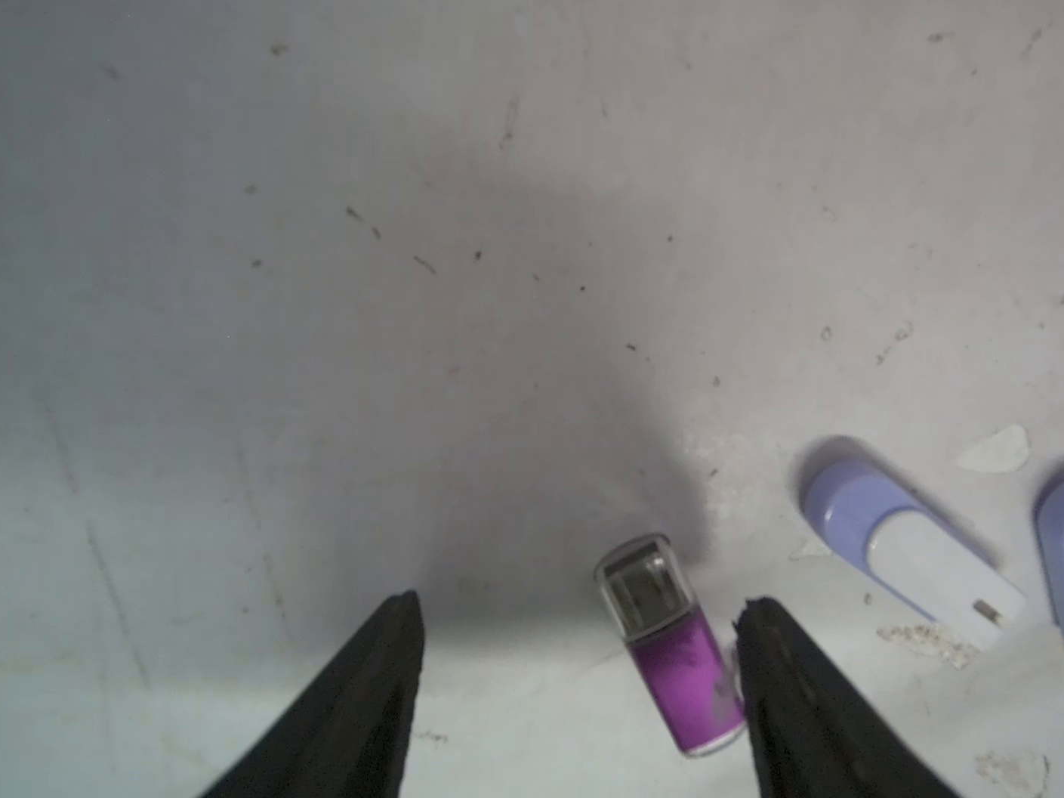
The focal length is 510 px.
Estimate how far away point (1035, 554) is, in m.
0.122
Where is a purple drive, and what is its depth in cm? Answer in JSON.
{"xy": [642, 582], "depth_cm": 10.2}
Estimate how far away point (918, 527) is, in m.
0.103
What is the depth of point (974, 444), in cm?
11.2
